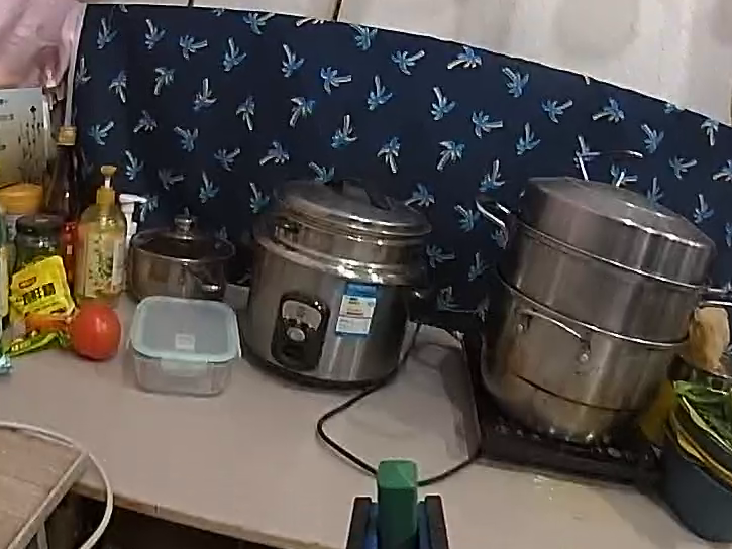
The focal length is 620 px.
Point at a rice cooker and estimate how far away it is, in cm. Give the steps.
Location: (336, 283)
Edge pixels: (253, 271), (417, 294)
Size in pixels = √((417 − 253)² + (294 − 271)²) = 166 px
Real size ≈ 23.2 cm
Depth = focal length × real size / size in pixels = 620 × 23.2 / 166 = 86.7 cm
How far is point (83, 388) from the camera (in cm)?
73.1
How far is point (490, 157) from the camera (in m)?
1.014
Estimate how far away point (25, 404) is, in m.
0.661
